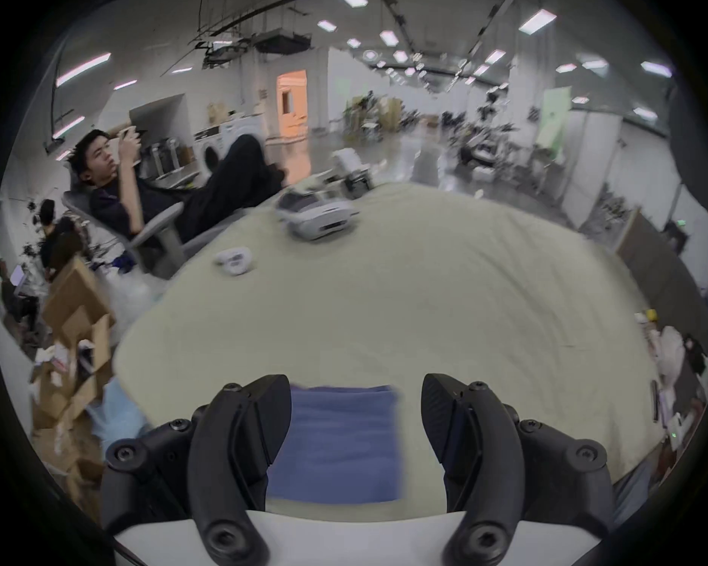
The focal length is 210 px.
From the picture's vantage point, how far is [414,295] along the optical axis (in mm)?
447

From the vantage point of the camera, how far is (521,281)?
0.491 metres

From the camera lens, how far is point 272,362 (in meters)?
0.329

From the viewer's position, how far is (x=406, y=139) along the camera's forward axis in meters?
5.010

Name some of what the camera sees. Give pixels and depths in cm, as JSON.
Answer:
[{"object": "blue shirt", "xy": [340, 441], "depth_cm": 24.0}, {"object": "green sheet", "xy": [406, 297], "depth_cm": 44.1}]

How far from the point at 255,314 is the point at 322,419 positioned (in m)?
0.242

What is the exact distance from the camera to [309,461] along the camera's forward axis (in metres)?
0.217

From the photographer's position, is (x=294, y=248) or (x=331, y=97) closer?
(x=294, y=248)

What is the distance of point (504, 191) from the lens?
104.49 inches

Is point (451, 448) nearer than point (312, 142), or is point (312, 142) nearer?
point (451, 448)

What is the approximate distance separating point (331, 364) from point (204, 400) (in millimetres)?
231

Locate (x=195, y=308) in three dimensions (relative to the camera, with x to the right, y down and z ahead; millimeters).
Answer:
(-360, 58, 401)

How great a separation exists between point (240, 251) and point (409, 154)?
441.6 centimetres

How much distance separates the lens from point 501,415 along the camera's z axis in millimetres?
55

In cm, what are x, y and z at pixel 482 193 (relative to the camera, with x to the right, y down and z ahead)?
(175.1, -121.9, 242.6)

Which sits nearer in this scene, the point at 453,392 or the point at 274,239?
the point at 453,392

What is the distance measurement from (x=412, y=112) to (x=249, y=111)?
5041mm

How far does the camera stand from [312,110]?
201.68 inches
